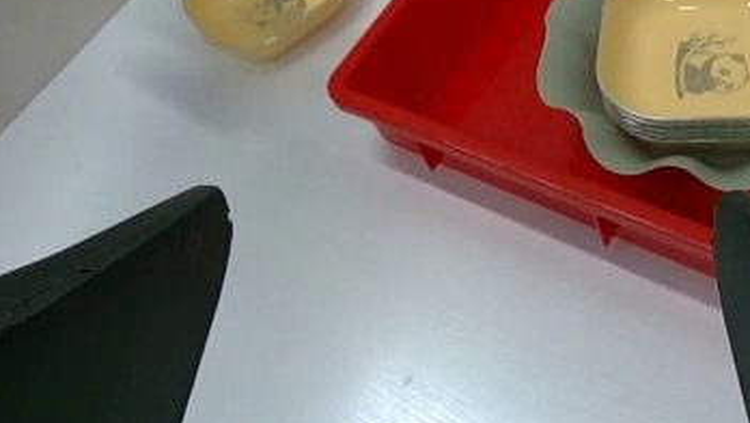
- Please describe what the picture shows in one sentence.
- The picture shows a white surface with a red tray holding a wavy-edged grey-green plate and a stack of yellow dishes decorated with a panda, another yellow dish near the top edge, and dark gripper fingers at both sides.
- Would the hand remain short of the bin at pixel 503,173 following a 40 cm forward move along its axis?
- Nope.
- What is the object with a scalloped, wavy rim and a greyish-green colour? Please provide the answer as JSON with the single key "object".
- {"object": "plate"}
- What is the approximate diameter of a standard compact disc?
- About 12 centimetres
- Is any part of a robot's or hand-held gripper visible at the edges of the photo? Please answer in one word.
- Yes
